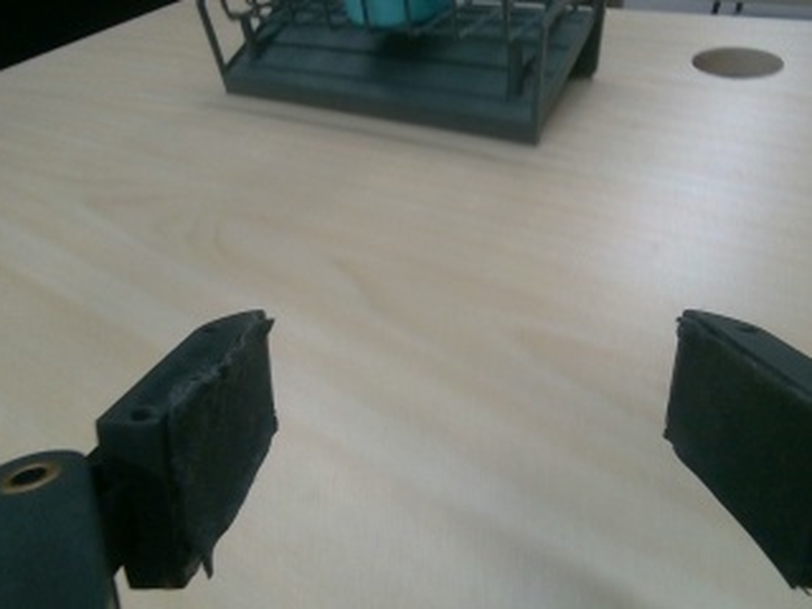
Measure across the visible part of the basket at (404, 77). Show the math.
Actual span: about 25.0 cm
Edge pixels: (219, 72), (595, 72)
Span in the image = 595 - 219 = 376 px
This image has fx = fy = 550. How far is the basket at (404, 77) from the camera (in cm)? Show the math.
Distance = focal length * actual span / span in the image = 550 * 25.0 / 376 = 36.6 cm
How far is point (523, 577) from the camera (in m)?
0.142
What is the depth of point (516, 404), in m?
0.180
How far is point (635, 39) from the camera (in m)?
0.386
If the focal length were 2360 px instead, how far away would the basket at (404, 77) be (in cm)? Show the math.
Distance = focal length * actual span / span in the image = 2360 * 25.0 / 376 = 156.9 cm
